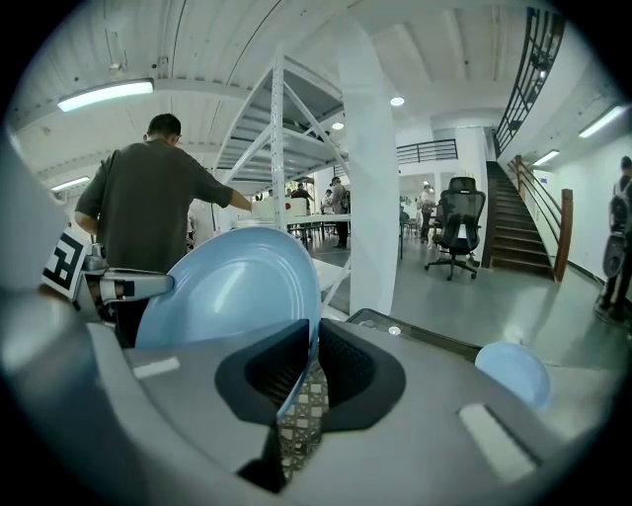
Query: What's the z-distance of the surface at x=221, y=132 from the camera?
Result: 89.6 inches.
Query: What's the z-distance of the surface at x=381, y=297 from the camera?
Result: 33.8 inches.
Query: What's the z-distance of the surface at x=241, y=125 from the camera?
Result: 37.3 inches.
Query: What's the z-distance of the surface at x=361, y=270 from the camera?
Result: 34.0 inches.
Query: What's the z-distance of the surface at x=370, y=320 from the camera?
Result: 20.0 inches.
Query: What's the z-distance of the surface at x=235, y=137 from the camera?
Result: 44.2 inches.
